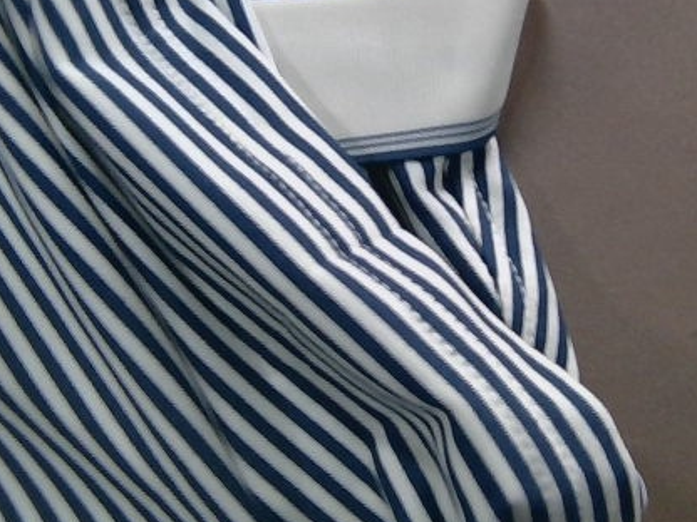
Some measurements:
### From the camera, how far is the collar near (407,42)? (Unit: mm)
174 millimetres

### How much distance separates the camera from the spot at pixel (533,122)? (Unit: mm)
179 millimetres

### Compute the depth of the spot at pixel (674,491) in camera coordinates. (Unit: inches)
6.2 inches

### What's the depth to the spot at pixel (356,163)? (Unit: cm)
17.2 centimetres

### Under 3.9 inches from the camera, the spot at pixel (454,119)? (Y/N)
N

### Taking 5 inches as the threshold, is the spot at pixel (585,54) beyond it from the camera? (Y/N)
Y

